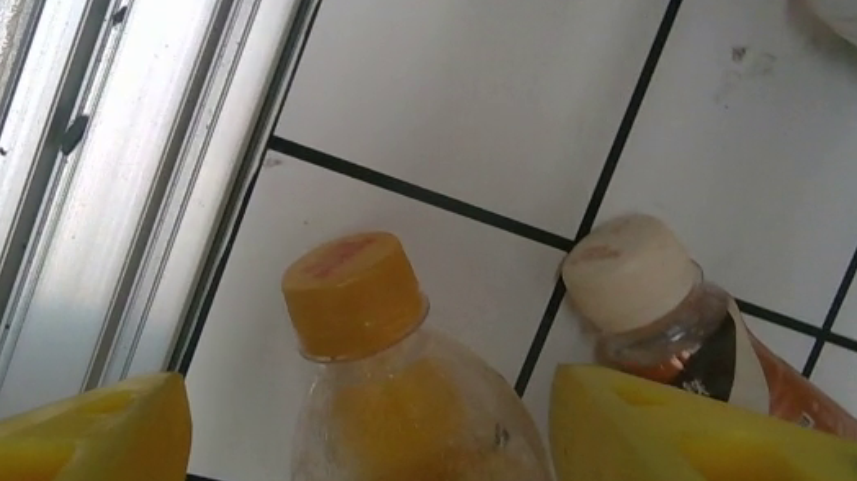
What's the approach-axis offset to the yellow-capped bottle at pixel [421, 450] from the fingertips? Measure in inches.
1.1 inches

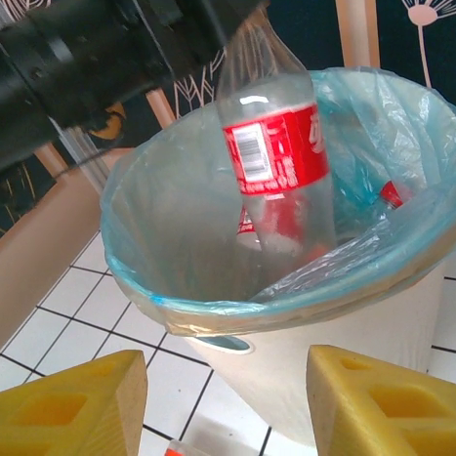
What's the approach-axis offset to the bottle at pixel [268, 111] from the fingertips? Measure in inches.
6.3 inches

